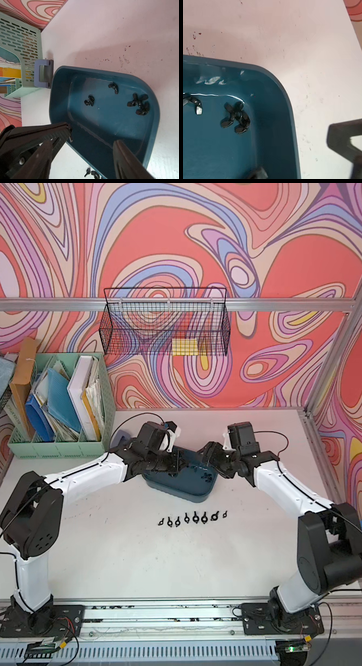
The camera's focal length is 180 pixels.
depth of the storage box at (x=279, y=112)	8 in.
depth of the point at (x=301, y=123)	12 in.
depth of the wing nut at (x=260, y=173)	9 in.
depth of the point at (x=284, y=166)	8 in.
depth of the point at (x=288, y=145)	8 in.
